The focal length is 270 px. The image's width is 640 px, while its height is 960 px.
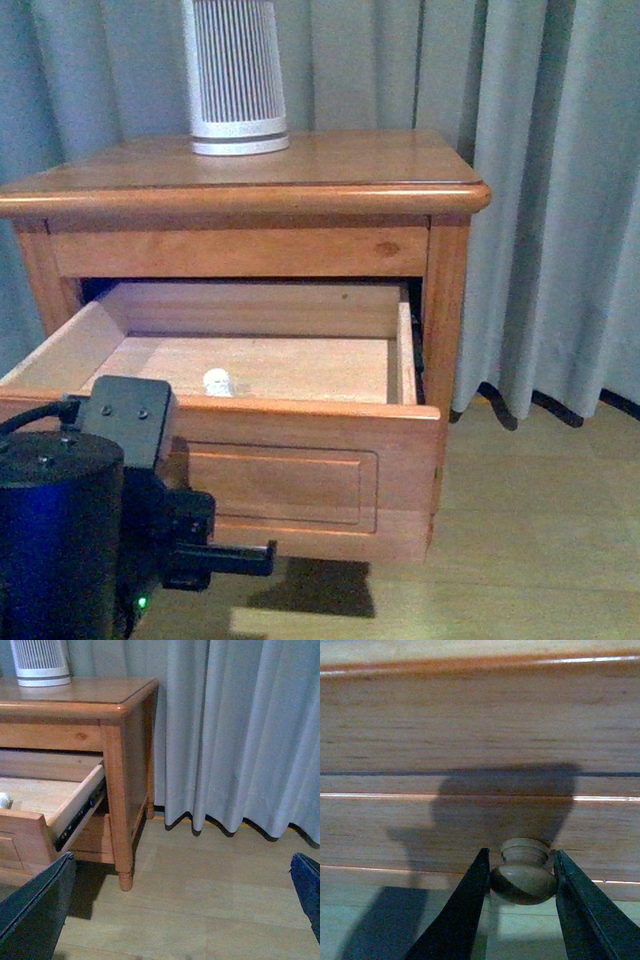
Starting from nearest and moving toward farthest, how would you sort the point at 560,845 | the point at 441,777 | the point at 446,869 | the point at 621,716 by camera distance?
1. the point at 621,716
2. the point at 441,777
3. the point at 560,845
4. the point at 446,869

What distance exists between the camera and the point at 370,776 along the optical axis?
0.08m

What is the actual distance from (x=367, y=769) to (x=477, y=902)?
49 millimetres

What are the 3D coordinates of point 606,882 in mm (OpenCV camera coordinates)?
(61, 40, 124)

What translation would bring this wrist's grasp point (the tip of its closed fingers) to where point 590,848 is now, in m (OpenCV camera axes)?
(0.028, -0.003, 0.002)

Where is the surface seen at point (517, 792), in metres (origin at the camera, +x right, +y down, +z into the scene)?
(0.011, -0.002, 0.080)

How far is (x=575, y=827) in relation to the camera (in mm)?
92

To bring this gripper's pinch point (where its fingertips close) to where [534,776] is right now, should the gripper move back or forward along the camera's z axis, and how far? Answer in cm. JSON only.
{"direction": "back", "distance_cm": 2.7}

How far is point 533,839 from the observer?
0.10 metres

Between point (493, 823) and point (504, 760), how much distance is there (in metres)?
0.03

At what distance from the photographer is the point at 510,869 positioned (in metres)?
0.09

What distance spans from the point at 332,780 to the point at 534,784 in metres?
0.06

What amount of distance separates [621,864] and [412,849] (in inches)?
3.66

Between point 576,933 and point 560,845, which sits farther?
point 560,845

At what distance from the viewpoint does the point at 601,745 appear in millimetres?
61

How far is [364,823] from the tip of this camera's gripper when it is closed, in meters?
0.06

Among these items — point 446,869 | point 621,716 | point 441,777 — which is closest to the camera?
point 621,716

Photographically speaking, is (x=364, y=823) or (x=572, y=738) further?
(x=364, y=823)

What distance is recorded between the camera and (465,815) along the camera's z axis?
9.3cm

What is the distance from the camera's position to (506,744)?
0.06 m

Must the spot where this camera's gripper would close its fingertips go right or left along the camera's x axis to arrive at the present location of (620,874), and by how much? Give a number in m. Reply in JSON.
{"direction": "right", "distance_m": 0.051}

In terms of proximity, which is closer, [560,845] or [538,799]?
[538,799]

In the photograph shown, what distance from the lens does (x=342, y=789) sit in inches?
3.59

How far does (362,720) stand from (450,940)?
0.179 ft

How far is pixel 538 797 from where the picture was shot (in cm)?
8.1

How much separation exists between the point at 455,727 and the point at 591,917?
0.190 ft

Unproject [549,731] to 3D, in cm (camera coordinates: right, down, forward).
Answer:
(1.6, -1.5, 6.0)
